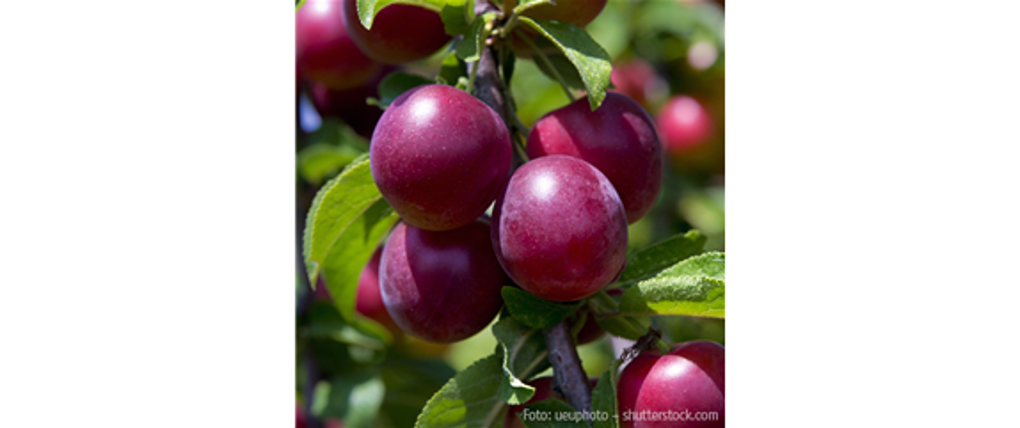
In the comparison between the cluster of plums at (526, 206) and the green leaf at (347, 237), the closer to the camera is the cluster of plums.
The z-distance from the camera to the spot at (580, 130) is 29.5cm.
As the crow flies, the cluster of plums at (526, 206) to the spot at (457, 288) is 4.2cm.
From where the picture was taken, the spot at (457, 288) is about 30.1cm away.
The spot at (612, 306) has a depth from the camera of 30.6cm.
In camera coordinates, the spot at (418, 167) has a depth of 27.1cm.
